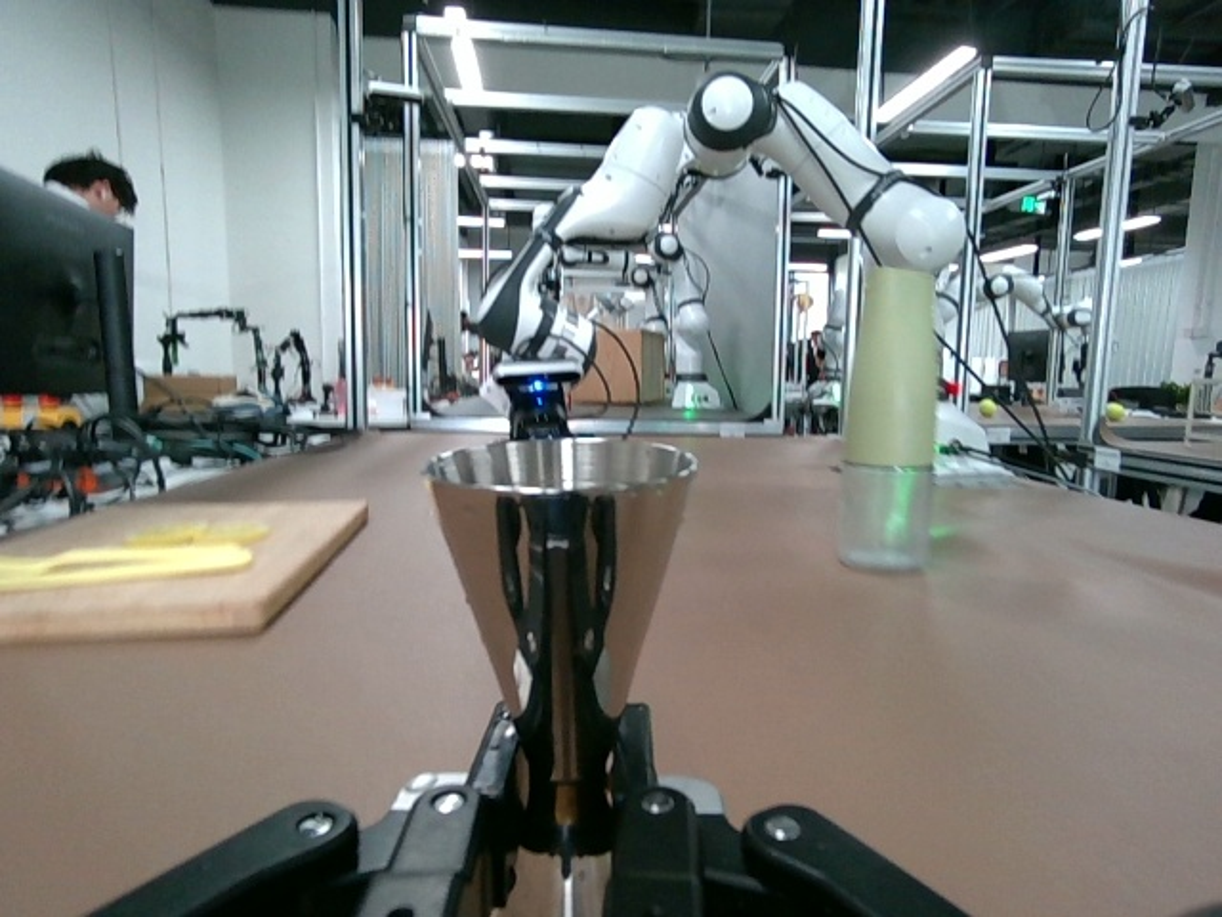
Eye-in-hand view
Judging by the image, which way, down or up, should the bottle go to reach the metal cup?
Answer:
down
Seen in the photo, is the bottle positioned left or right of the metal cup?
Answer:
right
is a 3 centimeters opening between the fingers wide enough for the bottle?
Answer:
Nope.
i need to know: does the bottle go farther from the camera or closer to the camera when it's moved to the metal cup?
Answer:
closer
